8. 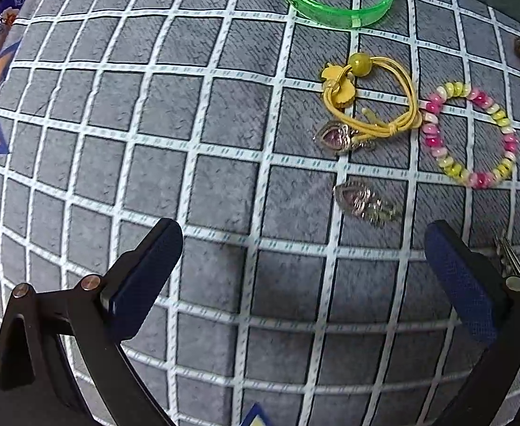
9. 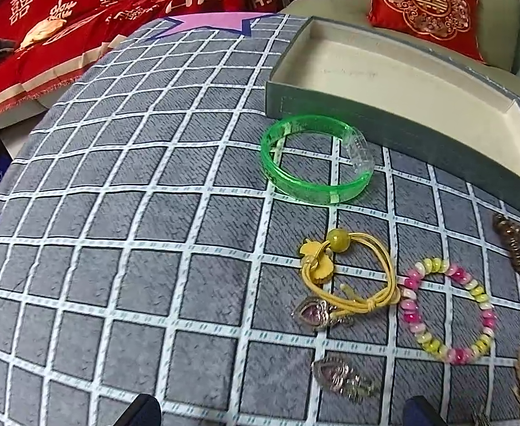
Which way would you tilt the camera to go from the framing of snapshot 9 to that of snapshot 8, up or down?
Down.
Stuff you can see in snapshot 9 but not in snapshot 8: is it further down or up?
Up.
